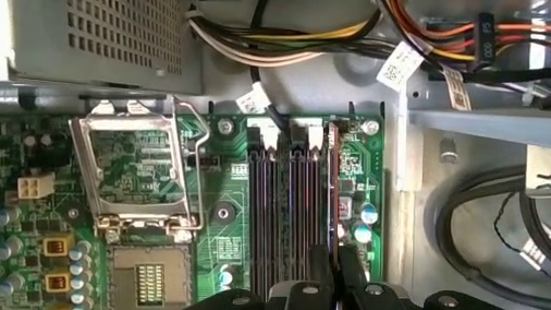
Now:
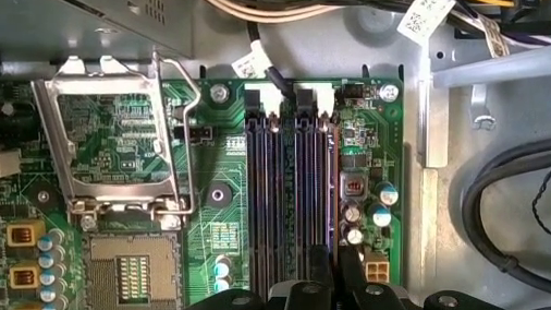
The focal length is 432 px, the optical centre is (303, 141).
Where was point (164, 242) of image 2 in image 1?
[177, 253]
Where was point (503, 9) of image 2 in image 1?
[466, 61]
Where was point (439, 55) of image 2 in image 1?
[415, 94]
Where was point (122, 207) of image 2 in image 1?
[142, 224]
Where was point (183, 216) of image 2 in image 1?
[193, 231]
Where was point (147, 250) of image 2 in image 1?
[162, 260]
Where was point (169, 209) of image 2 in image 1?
[181, 225]
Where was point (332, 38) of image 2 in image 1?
[323, 78]
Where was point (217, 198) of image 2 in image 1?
[222, 216]
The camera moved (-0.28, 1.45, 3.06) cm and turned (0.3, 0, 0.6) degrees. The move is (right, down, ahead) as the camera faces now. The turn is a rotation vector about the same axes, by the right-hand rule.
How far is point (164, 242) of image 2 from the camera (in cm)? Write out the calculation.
Same point in image 1: (177, 253)
Lens distortion: small
With the camera's turn undone = (177, 253) rotated by (-0.3, 0, -0.6) degrees = (178, 257)
Parallax in y = 257 - 242 = 15 px
Pixels from centre = 257 - 141 = 116 px
Depth = (focal length * move down - pixels from centre * move ahead) / parallax = (432 * 1.45 - 116 * 3.06) / 15 = (626.4 - 354.96) / 15 = 271.44 / 15 = 18.1 cm
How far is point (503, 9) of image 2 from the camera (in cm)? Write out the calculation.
Same point in image 1: (466, 61)
Lens distortion: small
With the camera's turn undone = (466, 61) rotated by (-0.3, 0, -0.6) degrees = (465, 62)
Parallax in y = 62 - 9 = 53 px
Pixels from centre = 62 - 141 = -79 px
Depth = (focal length * move down - pixels from centre * move ahead) / parallax = (432 * 1.45 - (-79) * 3.06) / 53 = (626.4 - (-241.74)) / 53 = 868.14 / 53 = 16.4 cm
